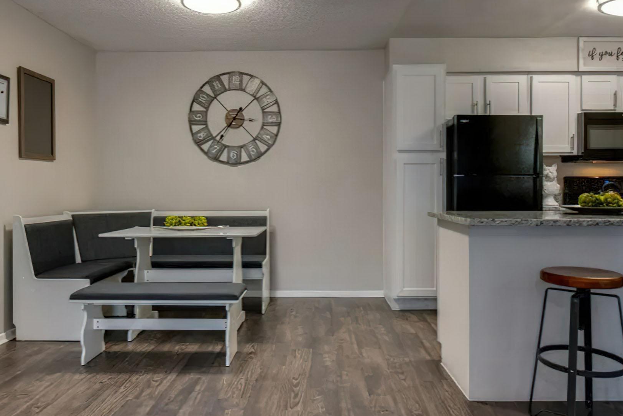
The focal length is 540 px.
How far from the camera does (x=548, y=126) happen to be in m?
4.98

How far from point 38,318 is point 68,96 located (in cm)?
204

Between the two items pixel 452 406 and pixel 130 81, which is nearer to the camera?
pixel 452 406

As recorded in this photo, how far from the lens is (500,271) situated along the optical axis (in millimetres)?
2731

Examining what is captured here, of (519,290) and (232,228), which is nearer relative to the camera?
(519,290)

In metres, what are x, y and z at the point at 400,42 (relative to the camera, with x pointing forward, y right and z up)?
(4.86, 0.79, 1.48)

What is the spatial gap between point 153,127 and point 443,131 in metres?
2.75

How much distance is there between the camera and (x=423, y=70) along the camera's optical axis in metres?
4.74

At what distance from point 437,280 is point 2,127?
3.18 metres

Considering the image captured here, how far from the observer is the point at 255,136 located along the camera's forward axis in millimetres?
5263

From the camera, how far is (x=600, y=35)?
4.97 meters

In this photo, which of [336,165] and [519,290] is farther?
[336,165]

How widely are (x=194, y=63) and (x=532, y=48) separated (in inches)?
123

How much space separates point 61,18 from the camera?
4.09 meters

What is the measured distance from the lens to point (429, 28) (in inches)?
181

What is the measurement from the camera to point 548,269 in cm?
248

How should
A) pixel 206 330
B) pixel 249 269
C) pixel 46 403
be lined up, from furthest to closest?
pixel 249 269, pixel 206 330, pixel 46 403

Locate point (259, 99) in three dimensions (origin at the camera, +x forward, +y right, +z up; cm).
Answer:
(525, -51, 106)

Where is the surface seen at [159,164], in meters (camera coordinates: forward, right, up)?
(5.27, -1.50, 0.43)

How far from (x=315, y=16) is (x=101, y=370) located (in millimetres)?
2905

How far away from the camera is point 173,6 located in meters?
3.85

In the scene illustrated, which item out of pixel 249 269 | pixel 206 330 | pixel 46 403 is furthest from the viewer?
pixel 249 269

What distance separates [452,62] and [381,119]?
0.82 meters
